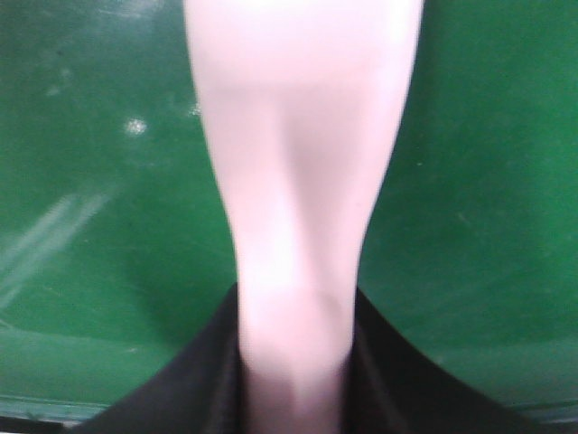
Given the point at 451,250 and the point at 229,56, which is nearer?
the point at 229,56

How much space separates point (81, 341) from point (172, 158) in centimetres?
8.4

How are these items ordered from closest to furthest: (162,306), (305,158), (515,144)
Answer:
(305,158) < (515,144) < (162,306)

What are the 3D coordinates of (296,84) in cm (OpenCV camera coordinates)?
(0.1, -2.1, 8.2)

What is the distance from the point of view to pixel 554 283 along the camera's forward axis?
16.3cm

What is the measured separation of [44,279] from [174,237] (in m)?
0.05

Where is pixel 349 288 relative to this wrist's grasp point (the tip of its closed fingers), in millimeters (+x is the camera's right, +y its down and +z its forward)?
(12, -12, -28)

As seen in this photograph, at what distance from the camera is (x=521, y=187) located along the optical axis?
0.14 meters

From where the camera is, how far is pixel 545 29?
0.12 m

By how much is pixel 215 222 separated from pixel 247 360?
0.07m

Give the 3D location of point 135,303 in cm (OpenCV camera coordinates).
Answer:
(-5.6, 3.7, 16.2)

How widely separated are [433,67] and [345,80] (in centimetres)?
5.5

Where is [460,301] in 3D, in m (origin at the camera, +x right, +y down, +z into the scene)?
(0.062, 0.037, 0.166)

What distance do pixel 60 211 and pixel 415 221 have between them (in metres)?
0.12

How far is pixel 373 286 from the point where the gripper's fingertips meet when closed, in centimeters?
5.1

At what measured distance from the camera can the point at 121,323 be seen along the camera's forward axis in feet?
0.55

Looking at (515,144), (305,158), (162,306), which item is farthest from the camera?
(162,306)

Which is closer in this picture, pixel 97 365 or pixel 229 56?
pixel 229 56

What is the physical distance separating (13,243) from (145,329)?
0.05 meters

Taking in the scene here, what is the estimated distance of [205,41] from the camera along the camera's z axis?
0.09 metres

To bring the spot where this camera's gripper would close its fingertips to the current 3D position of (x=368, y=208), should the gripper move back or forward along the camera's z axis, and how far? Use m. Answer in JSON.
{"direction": "back", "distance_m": 0.025}

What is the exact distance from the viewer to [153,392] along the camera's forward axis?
7.1 centimetres

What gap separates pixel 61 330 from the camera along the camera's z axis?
0.17 meters

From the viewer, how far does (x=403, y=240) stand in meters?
0.15

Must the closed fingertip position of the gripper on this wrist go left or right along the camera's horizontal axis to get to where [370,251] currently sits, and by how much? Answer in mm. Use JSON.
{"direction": "right", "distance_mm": 28}

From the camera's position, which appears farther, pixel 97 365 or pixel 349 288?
pixel 97 365

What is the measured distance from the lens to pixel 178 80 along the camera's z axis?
0.420ft
